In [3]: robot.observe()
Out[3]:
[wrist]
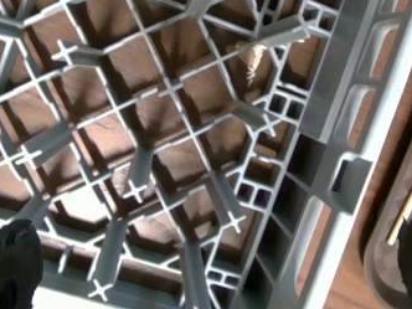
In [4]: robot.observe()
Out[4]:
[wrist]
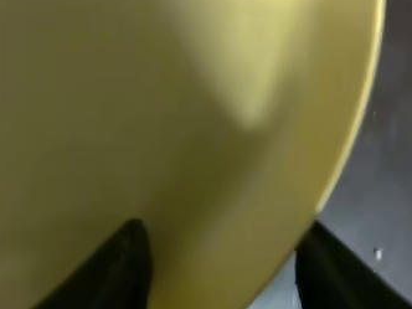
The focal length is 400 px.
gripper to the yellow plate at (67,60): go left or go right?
left
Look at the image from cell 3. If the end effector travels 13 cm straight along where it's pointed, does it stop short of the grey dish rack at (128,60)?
yes
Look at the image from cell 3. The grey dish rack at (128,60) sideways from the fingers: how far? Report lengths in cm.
left: 6 cm
